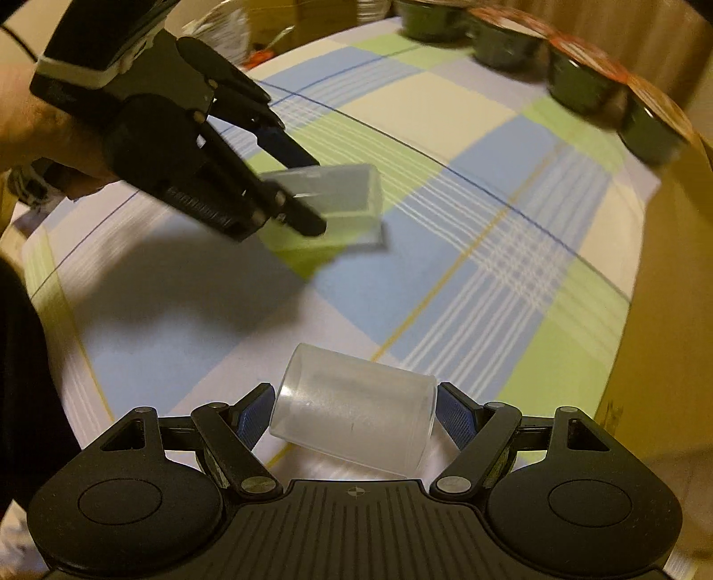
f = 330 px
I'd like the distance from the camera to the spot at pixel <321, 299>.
0.218m

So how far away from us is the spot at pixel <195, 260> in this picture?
0.236m

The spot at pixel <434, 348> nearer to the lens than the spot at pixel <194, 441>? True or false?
false

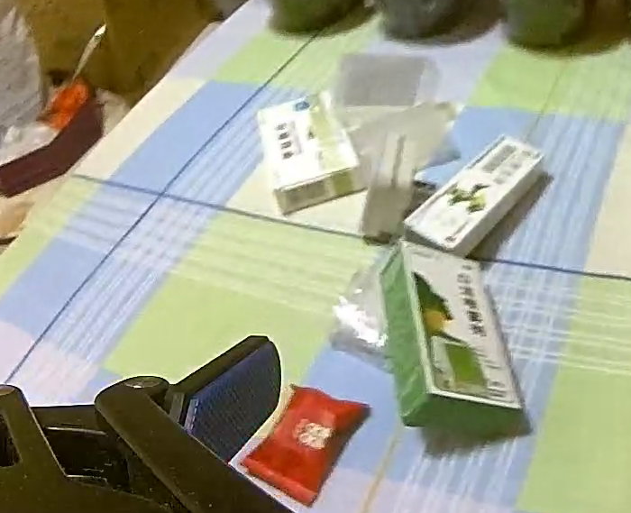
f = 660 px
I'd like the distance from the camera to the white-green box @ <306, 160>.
0.533m

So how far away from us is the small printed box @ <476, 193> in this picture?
0.455m

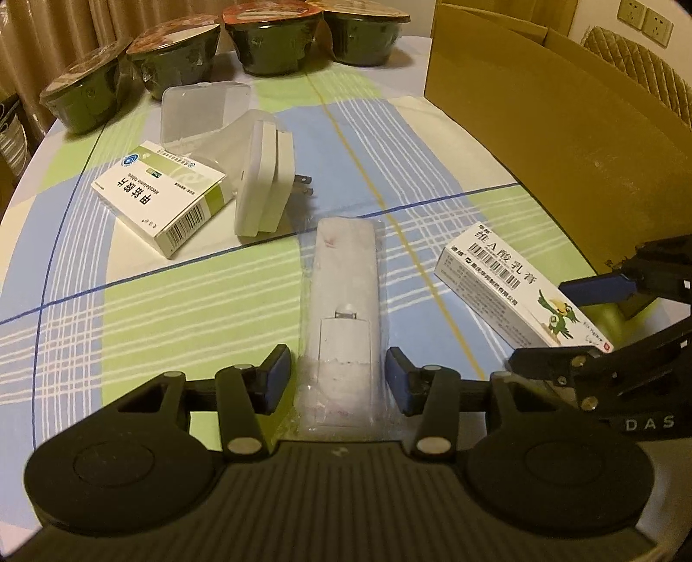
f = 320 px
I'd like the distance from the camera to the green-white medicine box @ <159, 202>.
0.199m

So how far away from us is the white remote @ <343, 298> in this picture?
0.160m

